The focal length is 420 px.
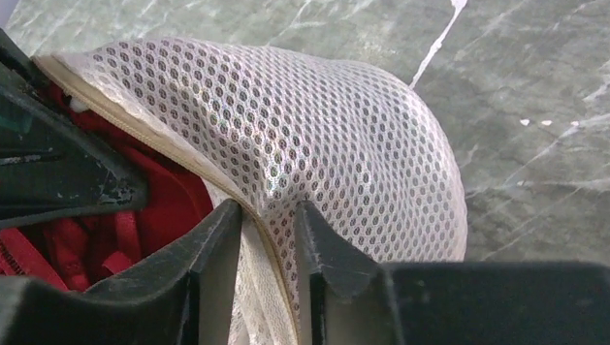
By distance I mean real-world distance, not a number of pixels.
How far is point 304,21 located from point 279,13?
0.025 meters

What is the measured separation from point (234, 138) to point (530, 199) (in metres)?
0.179

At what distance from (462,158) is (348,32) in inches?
4.77

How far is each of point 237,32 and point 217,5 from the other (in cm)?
3.9

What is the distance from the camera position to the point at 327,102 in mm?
158

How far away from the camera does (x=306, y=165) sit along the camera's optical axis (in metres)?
0.145

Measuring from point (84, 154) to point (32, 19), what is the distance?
46.0 cm

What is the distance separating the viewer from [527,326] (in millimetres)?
32

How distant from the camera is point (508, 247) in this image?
0.780 ft

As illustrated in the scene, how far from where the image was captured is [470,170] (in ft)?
0.828

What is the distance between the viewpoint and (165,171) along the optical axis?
0.522 feet

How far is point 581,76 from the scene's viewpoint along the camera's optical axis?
237mm

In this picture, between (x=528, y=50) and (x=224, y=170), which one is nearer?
(x=224, y=170)

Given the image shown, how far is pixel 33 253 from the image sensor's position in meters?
0.144

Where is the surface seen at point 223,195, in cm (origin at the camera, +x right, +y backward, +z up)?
(-2.8, -14.2, -0.8)

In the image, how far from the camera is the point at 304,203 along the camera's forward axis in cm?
13.6

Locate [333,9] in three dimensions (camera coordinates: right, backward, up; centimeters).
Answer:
(2.1, -31.1, 12.2)

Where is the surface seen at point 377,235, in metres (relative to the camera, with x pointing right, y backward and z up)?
(0.028, -0.166, -0.024)

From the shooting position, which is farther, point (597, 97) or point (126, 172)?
point (597, 97)

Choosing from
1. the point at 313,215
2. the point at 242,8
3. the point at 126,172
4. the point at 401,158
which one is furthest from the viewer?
the point at 242,8

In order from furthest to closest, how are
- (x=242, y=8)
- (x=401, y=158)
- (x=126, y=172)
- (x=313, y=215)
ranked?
(x=242, y=8)
(x=401, y=158)
(x=126, y=172)
(x=313, y=215)

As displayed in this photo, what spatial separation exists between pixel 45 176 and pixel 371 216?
11.8 cm

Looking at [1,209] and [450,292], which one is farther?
[1,209]
